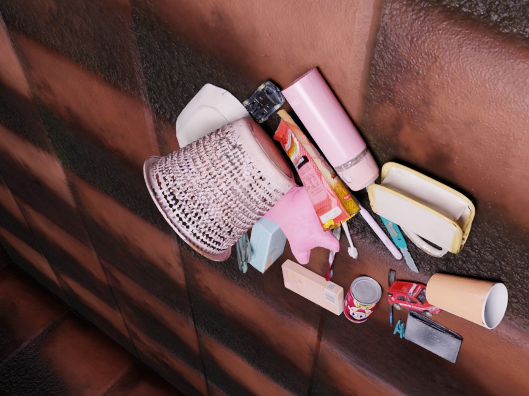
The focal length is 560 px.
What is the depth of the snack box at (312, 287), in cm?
129.4
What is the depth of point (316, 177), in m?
0.922
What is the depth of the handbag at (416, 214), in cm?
91.1
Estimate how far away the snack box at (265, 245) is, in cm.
121.5
